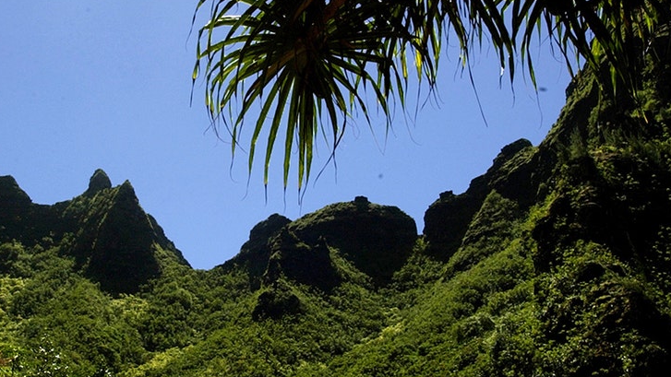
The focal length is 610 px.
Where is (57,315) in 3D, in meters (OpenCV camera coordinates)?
(-23.42, 10.76, 48.87)

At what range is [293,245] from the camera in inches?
2375

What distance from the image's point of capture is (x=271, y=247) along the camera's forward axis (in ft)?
208

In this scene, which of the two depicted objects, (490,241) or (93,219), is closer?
(490,241)

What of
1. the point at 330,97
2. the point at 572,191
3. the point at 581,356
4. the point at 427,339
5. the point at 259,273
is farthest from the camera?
the point at 259,273

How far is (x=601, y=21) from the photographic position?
216cm

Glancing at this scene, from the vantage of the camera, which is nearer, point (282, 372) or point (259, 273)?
point (282, 372)

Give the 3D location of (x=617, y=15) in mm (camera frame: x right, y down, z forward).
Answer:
(886, -550, 2100)

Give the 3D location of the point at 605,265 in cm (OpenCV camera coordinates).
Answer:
(892, 260, 2170)

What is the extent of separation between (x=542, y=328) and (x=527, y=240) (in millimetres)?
14190

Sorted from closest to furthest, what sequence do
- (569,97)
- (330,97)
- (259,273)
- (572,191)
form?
(330,97) < (572,191) < (569,97) < (259,273)

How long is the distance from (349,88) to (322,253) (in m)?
58.7

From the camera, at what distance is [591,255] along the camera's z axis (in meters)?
22.9

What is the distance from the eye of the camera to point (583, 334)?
1981cm

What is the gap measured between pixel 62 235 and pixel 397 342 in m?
51.9

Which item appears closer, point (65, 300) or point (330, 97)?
point (330, 97)

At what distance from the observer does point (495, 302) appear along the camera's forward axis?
31.7 metres

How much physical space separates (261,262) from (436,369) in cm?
3853

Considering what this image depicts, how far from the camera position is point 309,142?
219cm

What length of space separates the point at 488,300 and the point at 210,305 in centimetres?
3395

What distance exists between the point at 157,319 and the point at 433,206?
2955 centimetres

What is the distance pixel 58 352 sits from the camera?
15314mm

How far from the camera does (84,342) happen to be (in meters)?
44.6
